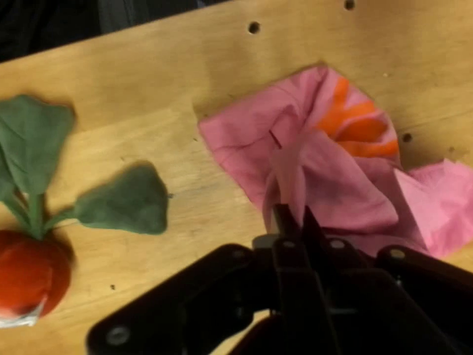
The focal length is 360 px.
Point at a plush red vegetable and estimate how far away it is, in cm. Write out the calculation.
Position in the image: (16, 273)
Endpoints: (17, 231), (17, 318)
Size in the image = 318 − 231 = 87 px
Actual size ≈ 6.8 cm
Distance from the camera = focal length × actual size / size in the image = 360 × 6.8 / 87 = 28.1 cm
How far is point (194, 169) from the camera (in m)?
0.329
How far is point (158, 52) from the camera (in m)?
0.291
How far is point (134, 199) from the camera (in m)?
0.316
